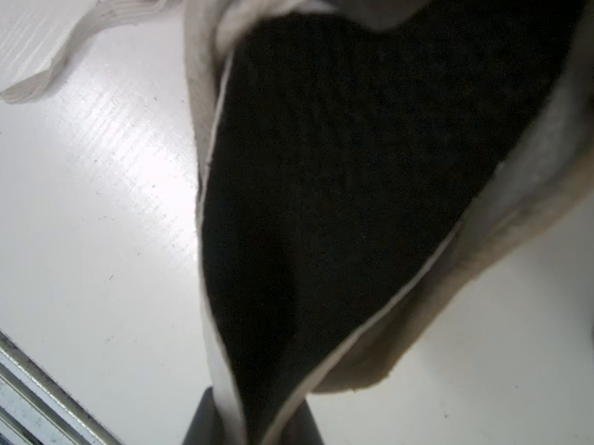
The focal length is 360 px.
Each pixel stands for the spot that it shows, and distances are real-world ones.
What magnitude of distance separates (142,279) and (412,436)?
0.571 ft

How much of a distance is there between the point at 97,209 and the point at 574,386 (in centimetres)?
26.0

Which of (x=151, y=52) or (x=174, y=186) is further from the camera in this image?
(x=174, y=186)

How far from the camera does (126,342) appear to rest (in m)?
0.200

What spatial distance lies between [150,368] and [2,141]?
0.143 m

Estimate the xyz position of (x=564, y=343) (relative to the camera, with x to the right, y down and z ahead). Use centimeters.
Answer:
(12.9, 5.5, 20.3)

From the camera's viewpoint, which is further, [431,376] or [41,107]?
[431,376]

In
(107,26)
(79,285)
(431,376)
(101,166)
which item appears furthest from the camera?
(431,376)

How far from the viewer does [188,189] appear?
17.0 centimetres

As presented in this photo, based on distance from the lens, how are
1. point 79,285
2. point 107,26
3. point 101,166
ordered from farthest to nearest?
point 79,285
point 101,166
point 107,26

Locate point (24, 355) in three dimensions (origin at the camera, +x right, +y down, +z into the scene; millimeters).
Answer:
(-171, 78, 202)

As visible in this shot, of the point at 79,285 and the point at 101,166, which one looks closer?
the point at 101,166

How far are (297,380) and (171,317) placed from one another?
133 millimetres

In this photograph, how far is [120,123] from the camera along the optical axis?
158 mm

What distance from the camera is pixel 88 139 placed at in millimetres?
160

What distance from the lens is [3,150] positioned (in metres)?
0.160

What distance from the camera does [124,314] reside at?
0.193 meters

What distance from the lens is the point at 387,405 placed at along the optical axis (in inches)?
8.47

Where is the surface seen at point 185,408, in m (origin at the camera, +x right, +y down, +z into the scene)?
(-0.069, 0.106, 0.215)

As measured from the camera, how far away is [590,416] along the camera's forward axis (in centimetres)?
21.8

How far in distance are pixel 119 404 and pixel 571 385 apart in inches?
9.92

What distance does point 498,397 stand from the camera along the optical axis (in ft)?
0.700

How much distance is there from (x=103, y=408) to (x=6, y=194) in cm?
13.7
